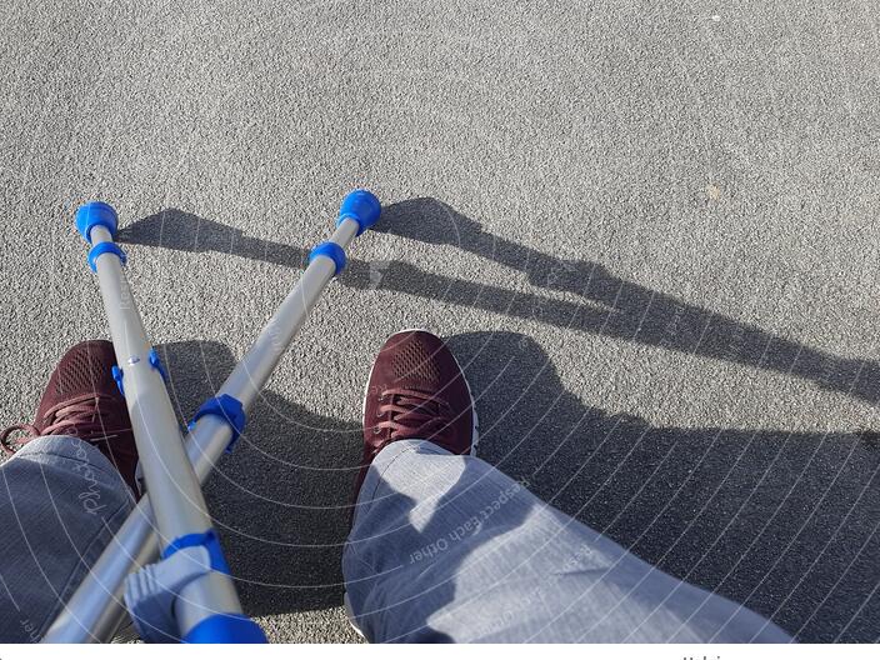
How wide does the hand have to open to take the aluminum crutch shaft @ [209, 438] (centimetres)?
2.9 centimetres

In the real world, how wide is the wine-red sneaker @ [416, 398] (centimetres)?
9.8 centimetres

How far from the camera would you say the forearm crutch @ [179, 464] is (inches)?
32.1 inches

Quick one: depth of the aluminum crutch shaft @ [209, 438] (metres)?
0.863 metres

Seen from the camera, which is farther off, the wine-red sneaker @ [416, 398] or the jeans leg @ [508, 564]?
the wine-red sneaker

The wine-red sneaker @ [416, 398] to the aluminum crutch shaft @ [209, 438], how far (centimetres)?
18.8 centimetres

